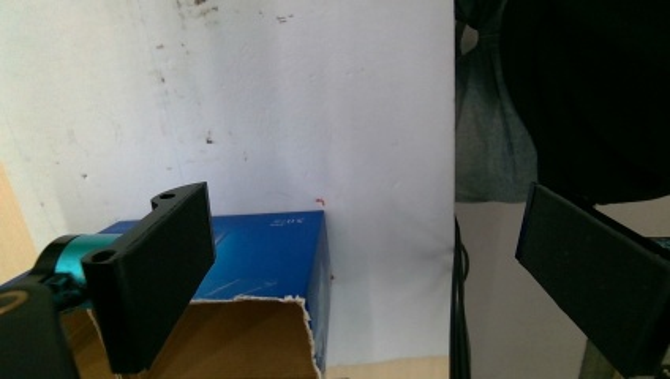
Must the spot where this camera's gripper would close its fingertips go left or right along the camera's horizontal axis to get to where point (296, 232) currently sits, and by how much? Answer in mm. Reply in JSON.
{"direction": "left", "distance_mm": 47}

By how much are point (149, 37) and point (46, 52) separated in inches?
4.37

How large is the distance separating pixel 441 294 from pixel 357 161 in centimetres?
19.0

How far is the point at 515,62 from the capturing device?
40.3 centimetres

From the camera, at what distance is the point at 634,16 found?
294 millimetres

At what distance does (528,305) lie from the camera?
1.168 m

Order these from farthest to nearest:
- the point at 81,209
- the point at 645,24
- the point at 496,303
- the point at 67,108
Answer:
the point at 496,303, the point at 81,209, the point at 67,108, the point at 645,24

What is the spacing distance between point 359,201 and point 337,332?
0.176 meters

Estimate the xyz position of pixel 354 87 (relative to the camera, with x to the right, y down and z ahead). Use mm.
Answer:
(20, -103, 345)

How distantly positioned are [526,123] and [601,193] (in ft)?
0.414

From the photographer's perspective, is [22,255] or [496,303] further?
[496,303]

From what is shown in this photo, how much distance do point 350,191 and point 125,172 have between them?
0.252 m

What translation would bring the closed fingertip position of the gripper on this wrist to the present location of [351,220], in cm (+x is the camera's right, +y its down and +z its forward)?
(0.9, 2.7, 27.3)

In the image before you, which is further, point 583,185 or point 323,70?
point 583,185

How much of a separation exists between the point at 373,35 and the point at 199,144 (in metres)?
0.212

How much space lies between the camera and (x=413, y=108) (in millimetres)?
348

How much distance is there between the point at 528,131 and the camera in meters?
0.414

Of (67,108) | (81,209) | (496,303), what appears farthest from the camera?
(496,303)

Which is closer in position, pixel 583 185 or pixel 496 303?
pixel 583 185

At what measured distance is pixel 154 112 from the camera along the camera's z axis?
0.361m

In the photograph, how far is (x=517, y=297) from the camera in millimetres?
1157

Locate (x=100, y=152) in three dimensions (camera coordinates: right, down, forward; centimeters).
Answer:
(-26.0, -4.1, 37.7)

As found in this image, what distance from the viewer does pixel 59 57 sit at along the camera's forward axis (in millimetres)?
349

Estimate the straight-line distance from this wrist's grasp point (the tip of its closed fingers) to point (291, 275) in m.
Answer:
0.160

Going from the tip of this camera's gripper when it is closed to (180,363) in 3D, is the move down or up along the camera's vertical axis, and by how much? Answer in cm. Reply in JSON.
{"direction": "down", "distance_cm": 14.8}

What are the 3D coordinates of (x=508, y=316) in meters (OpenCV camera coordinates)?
(0.600, 0.441, 1.183)

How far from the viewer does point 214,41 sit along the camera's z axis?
33.8cm
